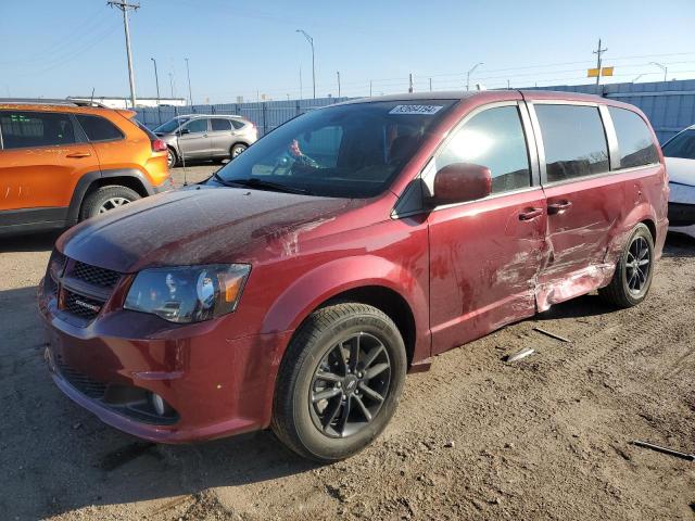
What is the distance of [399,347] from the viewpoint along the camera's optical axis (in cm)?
294

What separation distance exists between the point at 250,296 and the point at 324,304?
0.41m

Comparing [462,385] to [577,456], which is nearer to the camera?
[577,456]

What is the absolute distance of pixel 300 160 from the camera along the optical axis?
12.0 feet

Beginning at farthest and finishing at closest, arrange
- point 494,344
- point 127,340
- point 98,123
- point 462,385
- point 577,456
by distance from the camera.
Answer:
point 98,123
point 494,344
point 462,385
point 577,456
point 127,340

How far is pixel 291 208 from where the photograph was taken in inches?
114

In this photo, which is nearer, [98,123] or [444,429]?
[444,429]

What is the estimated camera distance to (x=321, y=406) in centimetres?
281

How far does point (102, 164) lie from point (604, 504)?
6.41 metres

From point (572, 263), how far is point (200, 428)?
2856 mm

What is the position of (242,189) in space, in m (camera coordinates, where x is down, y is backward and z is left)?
(-0.43, -3.47, 0.63)

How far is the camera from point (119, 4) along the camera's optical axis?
42562mm

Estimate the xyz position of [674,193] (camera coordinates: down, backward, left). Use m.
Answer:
(-0.85, -7.35, -4.16)

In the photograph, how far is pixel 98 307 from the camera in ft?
8.35

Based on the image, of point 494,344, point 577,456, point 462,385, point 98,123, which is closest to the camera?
point 577,456

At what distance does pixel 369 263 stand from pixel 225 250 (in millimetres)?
698

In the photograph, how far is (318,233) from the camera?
2.65 m

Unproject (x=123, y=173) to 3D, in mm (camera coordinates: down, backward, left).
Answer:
(-1074, -7109, 2756)

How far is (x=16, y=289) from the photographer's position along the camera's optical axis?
5449 millimetres

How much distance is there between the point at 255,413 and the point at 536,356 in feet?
7.60

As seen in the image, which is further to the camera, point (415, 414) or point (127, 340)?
point (415, 414)

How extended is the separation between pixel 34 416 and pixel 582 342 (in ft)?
12.0

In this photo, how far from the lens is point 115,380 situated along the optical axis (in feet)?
8.06
